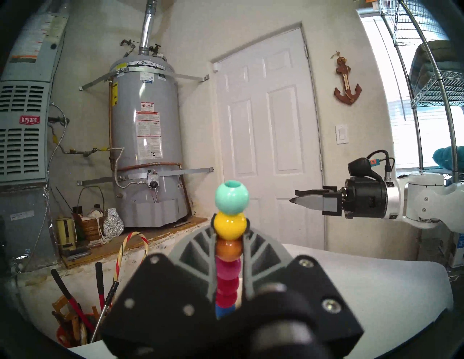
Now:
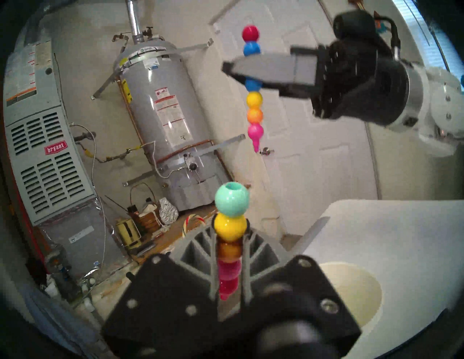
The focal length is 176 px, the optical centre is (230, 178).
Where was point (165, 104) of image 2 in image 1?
[146, 117]
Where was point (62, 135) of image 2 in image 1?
[39, 110]
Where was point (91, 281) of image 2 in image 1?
[20, 266]
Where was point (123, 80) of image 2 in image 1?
[114, 83]
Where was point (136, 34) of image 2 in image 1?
[143, 46]
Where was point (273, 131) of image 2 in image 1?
[240, 172]
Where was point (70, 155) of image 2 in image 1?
[38, 132]
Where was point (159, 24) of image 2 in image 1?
[167, 45]
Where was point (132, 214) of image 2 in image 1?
[75, 215]
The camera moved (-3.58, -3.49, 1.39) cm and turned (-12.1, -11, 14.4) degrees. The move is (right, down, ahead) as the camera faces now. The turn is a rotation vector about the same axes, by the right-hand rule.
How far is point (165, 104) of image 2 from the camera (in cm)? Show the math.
Same point in image 1: (146, 117)
Lens distortion: small
With the camera's turn undone = (146, 117) rotated by (12.1, 11, -14.4) degrees = (162, 99)
Disparity in y = 99 - 104 = -5 px, too small to triangulate
Depth by eye ≈ 131.2 cm
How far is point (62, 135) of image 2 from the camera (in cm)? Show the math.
Same point in image 1: (39, 110)
Lens distortion: too large to triangulate
Depth by eye ≈ 73.0 cm
